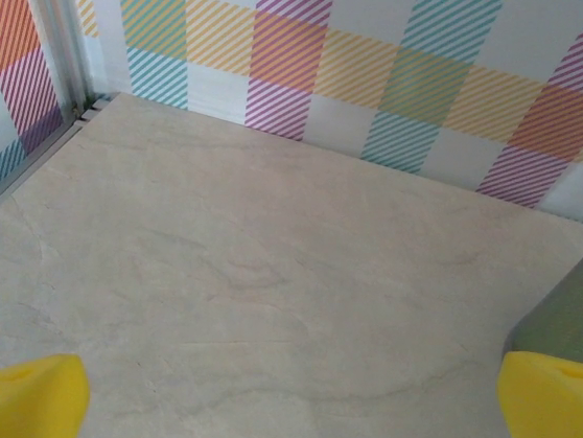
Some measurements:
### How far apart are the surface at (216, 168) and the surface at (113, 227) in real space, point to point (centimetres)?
15.0 centimetres

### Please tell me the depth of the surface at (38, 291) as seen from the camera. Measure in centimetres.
37.9 centimetres

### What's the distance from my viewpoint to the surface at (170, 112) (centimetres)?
59.3 centimetres

